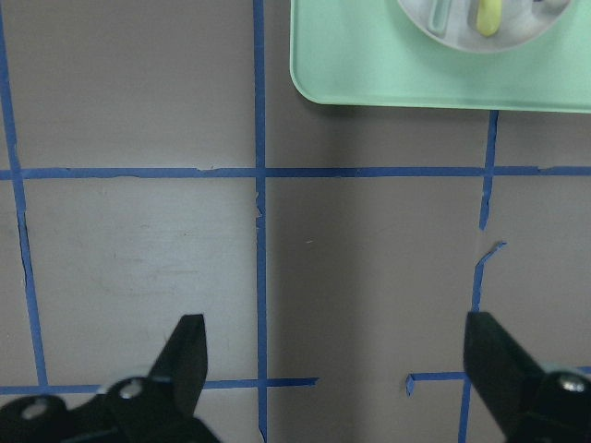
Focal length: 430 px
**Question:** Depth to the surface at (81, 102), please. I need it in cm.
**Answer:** 40.8

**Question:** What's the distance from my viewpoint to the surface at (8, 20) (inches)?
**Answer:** 15.3

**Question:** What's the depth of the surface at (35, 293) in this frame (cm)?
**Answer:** 44.0

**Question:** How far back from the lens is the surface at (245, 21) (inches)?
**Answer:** 15.9

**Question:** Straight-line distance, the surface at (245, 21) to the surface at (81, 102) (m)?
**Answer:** 0.172

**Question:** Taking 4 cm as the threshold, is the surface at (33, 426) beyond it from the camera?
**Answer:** yes

